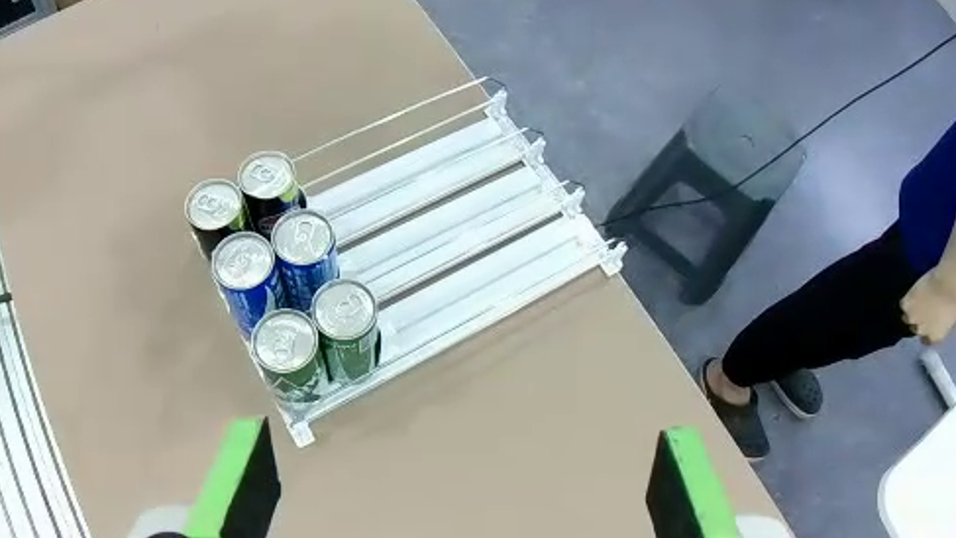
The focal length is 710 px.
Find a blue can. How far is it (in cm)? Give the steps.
Location: (303, 236)
Opposite edges: (277, 266), (335, 253)
Apparent size = sqrt((335 - 277)**2 + (266 - 253)**2) = 59 px
Actual size ~ 4.8 cm
Distance = focal length * actual size / apparent size = 710 * 4.8 / 59 = 57.8 cm
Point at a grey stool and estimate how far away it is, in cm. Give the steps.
Location: (731, 138)
Opposite edges: (659, 151), (756, 231)
Apparent size = sqrt((756 - 659)**2 + (231 - 151)**2) = 126 px
Actual size ~ 28.1 cm
Distance = focal length * actual size / apparent size = 710 * 28.1 / 126 = 158.3 cm
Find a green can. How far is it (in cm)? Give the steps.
Location: (346, 313)
Opposite edges: (320, 337), (377, 323)
Apparent size = sqrt((377 - 320)**2 + (337 - 323)**2) = 59 px
Actual size ~ 4.6 cm
Distance = focal length * actual size / apparent size = 710 * 4.6 / 59 = 55.4 cm
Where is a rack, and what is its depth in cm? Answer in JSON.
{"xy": [460, 230], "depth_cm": 74.0}
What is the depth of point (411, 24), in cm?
88.0
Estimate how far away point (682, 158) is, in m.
1.458
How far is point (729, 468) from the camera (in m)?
0.645
